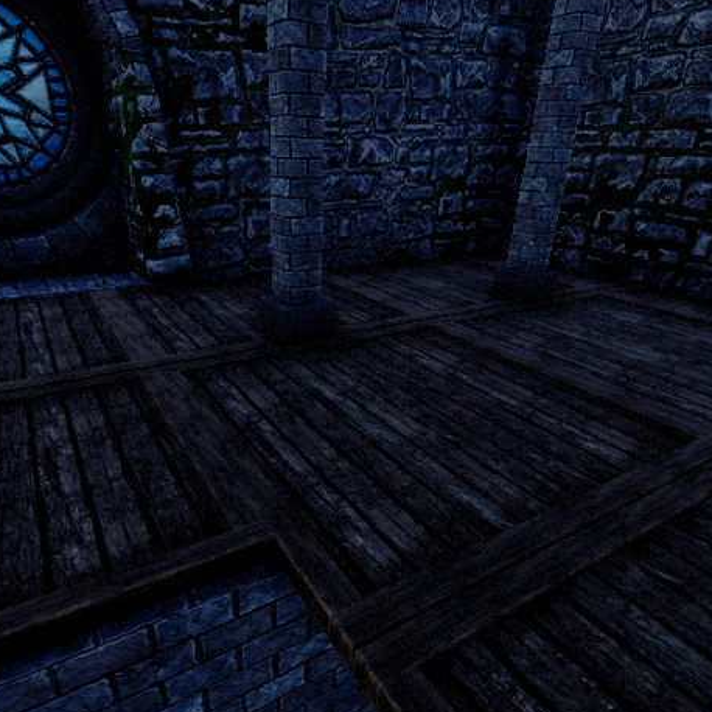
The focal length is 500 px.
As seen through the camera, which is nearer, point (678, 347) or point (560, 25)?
point (678, 347)

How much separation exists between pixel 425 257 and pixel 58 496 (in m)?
7.53

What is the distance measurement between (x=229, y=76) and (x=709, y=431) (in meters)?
6.25

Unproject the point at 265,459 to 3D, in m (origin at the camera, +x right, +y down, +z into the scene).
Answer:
(-0.56, 0.63, 2.94)

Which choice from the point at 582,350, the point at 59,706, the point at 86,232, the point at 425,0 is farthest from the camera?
the point at 425,0

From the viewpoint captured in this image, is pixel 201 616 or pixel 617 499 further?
pixel 617 499

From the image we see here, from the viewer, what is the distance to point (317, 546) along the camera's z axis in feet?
7.28

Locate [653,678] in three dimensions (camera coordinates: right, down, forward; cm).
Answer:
(106, 116, 176)

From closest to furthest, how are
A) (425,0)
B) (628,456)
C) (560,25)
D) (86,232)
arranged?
(628,456), (560,25), (86,232), (425,0)

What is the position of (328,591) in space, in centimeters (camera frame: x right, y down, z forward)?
(-12, 98, 198)

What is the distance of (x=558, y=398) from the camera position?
12.9 ft

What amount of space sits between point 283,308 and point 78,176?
411cm

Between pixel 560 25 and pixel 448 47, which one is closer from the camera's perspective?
pixel 560 25

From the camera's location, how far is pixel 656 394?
411 centimetres

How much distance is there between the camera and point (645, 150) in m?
7.59

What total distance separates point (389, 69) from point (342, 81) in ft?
2.64

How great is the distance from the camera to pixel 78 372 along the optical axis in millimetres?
3825

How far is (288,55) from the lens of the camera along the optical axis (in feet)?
13.0

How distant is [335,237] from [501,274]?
265cm

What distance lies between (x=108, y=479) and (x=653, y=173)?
807 cm

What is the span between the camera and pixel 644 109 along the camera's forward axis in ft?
24.7

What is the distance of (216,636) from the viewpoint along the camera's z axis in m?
2.17

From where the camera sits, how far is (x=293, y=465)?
2.88 m
